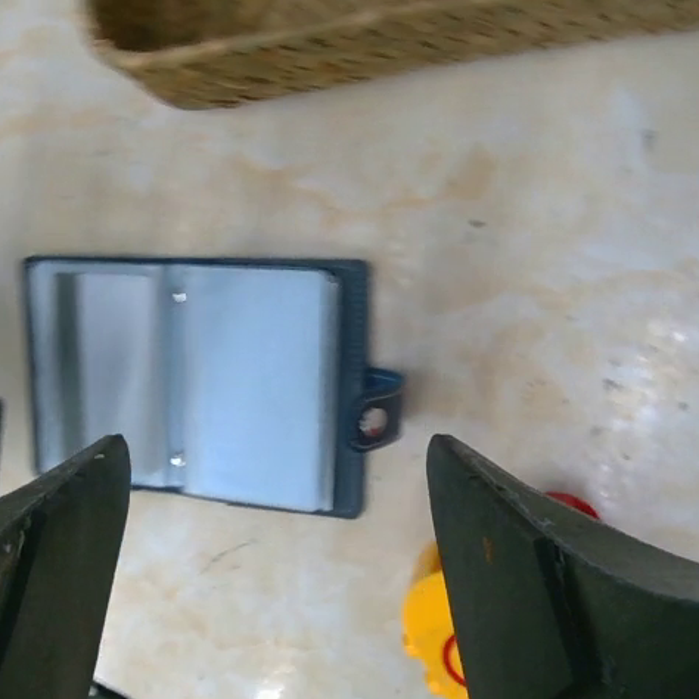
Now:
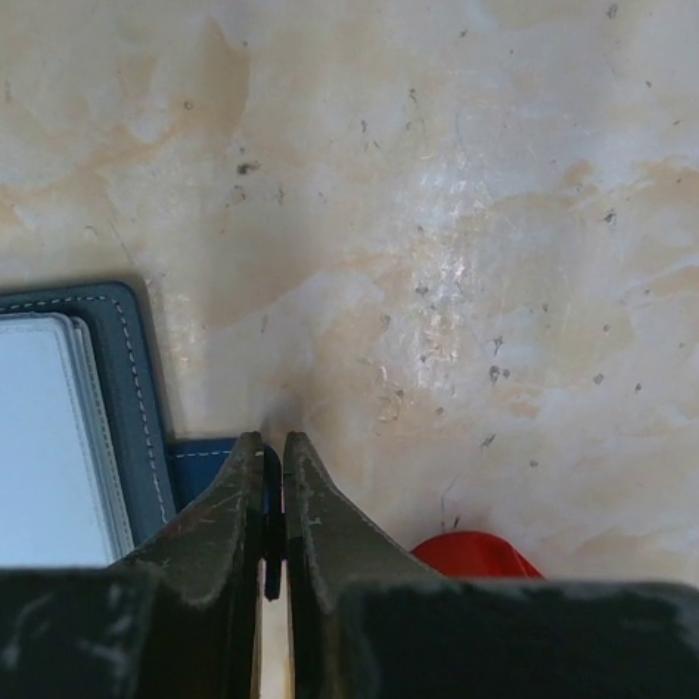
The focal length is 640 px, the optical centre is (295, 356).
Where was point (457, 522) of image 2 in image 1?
[563, 485]
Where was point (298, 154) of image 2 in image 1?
[510, 221]
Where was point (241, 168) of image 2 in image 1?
[474, 223]
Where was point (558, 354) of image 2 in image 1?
[656, 381]
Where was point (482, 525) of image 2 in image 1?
[580, 492]
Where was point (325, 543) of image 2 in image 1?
on the gripper
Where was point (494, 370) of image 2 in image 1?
[608, 382]
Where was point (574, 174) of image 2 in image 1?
[685, 265]
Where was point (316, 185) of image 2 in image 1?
[517, 240]
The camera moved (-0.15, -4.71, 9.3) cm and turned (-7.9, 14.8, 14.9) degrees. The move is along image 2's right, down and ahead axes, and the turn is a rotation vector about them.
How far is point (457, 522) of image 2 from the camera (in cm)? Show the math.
Match in image 1: (563, 485)
Lens distortion: small
With the camera's turn undone = (563, 485) rotated by (7.9, -14.8, -14.9) degrees = (394, 343)
Parallax in y = 343 - 522 = -179 px
Pixels from centre = 343 - 356 = -13 px
Depth = (focal length × move down - pixels from centre × move ahead) / parallax = (640 × (-4.71) - (-13) × 9.3) / (-179) = (-3014.4 - (-120.9)) / (-179) = -2893.5 / (-179) = 16.2 cm
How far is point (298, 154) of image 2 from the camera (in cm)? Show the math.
Match in image 1: (510, 221)
Lens distortion: small
With the camera's turn undone = (510, 221) rotated by (7.9, -14.8, -14.9) degrees = (291, 104)
Parallax in y = 104 - 154 = -50 px
Pixels from centre = 104 - 356 = -252 px
Depth = (focal length × move down - pixels from centre × move ahead) / parallax = (640 × (-4.71) - (-252) × 9.3) / (-50) = (-3014.4 - (-2343.6)) / (-50) = -670.8 / (-50) = 13.4 cm
